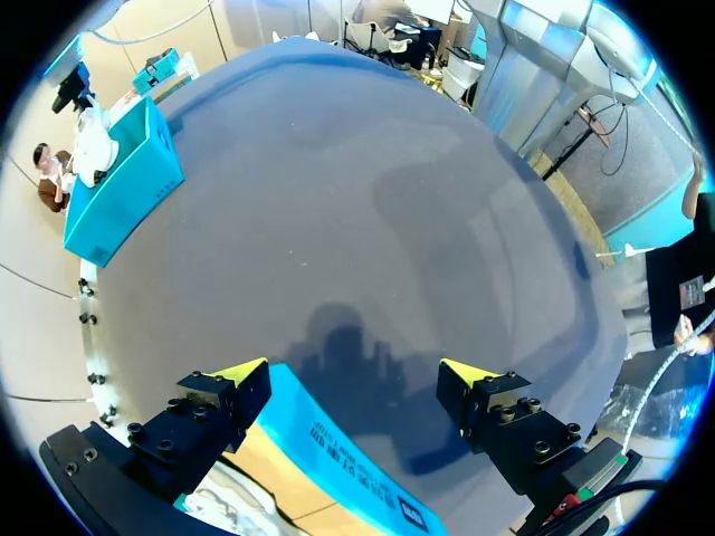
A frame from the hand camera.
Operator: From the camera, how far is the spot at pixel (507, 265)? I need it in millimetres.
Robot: Depth: 332 millimetres.
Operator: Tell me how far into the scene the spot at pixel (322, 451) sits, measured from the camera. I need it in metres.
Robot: Approximately 0.172 metres.
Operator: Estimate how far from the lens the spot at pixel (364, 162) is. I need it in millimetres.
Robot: About 377 millimetres.
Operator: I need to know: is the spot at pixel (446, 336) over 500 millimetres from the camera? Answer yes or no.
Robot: No.
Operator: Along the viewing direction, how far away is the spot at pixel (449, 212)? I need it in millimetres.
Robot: 353 millimetres, roughly.
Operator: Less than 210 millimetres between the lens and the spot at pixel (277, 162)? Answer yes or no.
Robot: No.
